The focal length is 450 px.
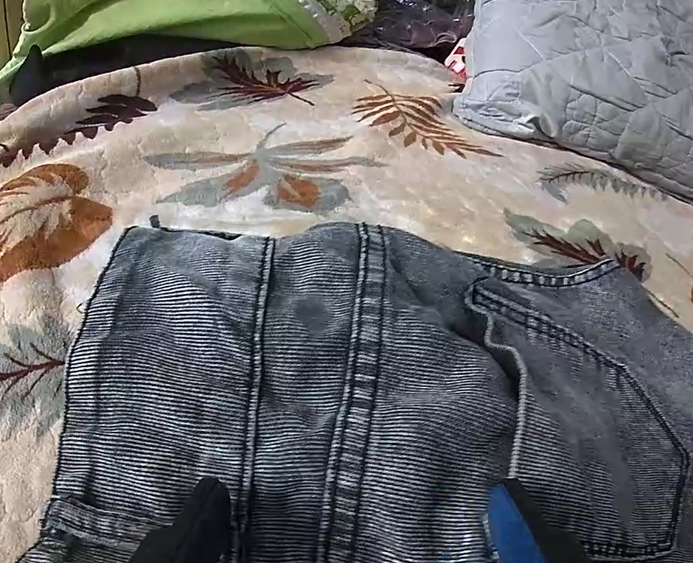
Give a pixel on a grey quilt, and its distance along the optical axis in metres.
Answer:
(638, 75), 0.422 metres

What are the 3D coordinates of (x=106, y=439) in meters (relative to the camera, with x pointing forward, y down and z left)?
(0.118, 0.045, 0.074)

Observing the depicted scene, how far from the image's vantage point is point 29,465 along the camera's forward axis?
0.451ft

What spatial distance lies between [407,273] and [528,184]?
267 mm

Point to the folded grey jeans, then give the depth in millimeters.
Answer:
(359,422), 137 millimeters

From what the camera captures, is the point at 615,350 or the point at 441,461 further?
the point at 615,350

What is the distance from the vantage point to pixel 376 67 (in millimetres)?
531

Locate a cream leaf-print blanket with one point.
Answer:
[12, 318]

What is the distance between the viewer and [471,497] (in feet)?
0.404

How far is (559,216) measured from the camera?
0.359m

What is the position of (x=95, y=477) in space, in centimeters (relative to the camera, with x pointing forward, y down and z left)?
(11.0, 5.4, 7.5)

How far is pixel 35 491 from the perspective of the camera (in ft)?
0.429

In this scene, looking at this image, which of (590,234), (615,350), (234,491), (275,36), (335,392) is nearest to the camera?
(234,491)

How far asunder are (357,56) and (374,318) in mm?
485

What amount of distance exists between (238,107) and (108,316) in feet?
1.059

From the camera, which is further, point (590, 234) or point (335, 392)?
point (590, 234)

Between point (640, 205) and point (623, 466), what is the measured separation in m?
0.394

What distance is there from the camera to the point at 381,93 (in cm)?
48.3

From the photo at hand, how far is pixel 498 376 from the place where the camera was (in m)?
0.151

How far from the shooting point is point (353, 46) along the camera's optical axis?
553 mm
